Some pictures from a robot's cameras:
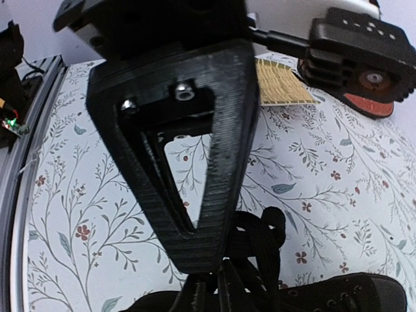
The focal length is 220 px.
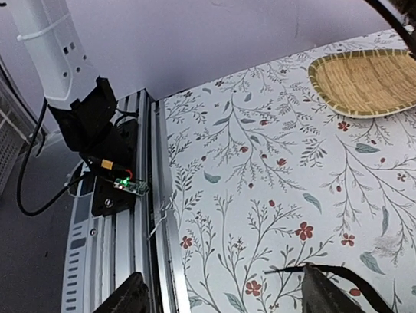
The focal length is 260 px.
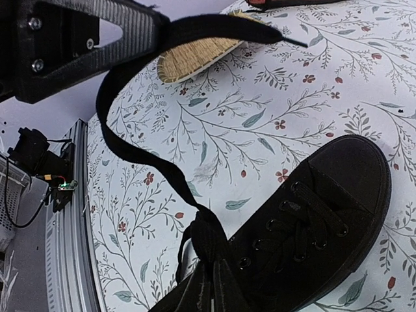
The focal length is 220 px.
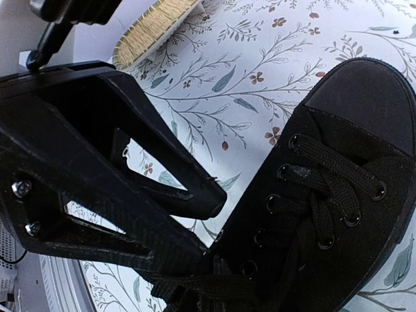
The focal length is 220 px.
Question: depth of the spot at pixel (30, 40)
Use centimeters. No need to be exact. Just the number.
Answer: 6

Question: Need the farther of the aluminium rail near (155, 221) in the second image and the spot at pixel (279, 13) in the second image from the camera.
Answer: spot at pixel (279, 13) in the second image

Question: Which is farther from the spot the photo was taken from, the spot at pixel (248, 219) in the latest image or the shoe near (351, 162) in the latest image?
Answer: spot at pixel (248, 219) in the latest image

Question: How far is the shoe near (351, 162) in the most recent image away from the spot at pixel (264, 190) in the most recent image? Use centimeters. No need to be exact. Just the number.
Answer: 4

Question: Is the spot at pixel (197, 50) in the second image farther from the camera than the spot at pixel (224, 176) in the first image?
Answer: yes

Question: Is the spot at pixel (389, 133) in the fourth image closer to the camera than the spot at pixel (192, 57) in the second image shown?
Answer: yes

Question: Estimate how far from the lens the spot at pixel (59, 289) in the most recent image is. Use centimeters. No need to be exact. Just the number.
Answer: 25

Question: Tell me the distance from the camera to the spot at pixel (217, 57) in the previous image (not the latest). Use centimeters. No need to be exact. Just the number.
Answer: 31

